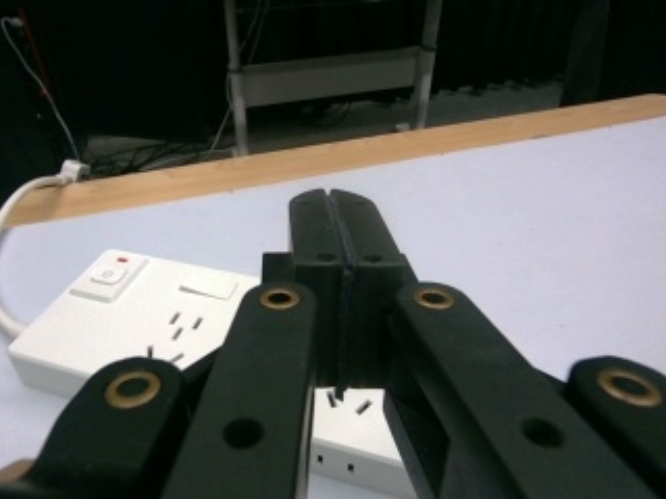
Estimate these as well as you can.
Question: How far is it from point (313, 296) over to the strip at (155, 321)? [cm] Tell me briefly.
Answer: As the crow flies, point (313, 296) to the strip at (155, 321) is 16.9 cm.

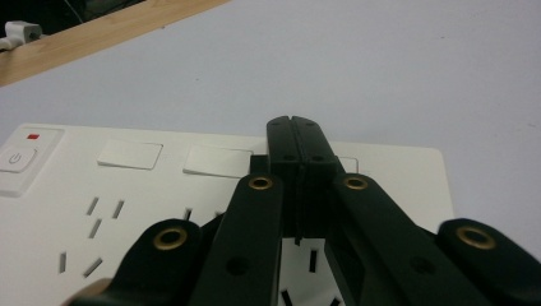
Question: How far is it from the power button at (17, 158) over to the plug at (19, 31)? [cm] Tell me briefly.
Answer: As the crow flies, the power button at (17, 158) to the plug at (19, 31) is 24.0 cm.

